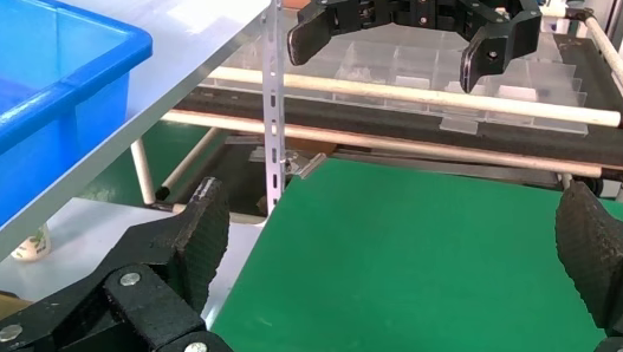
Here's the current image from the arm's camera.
Checking: how far is the point at (x=77, y=241) from my camera right now? Answer in a sentence.
=> That's 86.6 cm.
What distance is the point at (x=416, y=44) from the camera at? Tell me briefly.
=> About 122.9 cm from the camera.
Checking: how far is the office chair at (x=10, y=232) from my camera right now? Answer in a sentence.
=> This photo doesn't show any office chair.
how far away is the white shelf post at (x=274, y=46) from the camera in this shot
Answer in a sentence.
=> The white shelf post at (x=274, y=46) sits about 64.5 cm away.
